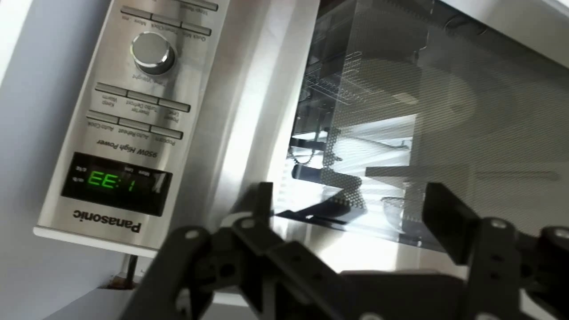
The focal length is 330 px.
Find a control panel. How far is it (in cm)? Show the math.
Pixel: (120, 111)
Edge pixels: (76, 103), (193, 134)
Size in pixels = √((193 - 76)² + (134 - 103)²) = 121 px
Actual size ≈ 8.3 cm
Depth = focal length × actual size / size in pixels = 330 × 8.3 / 121 = 22.6 cm
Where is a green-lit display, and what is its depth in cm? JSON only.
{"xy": [116, 183], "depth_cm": 22.6}
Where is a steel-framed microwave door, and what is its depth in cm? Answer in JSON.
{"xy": [249, 89], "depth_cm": 24.6}
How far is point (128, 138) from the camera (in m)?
0.23
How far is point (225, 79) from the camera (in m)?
0.24
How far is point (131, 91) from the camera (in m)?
0.23
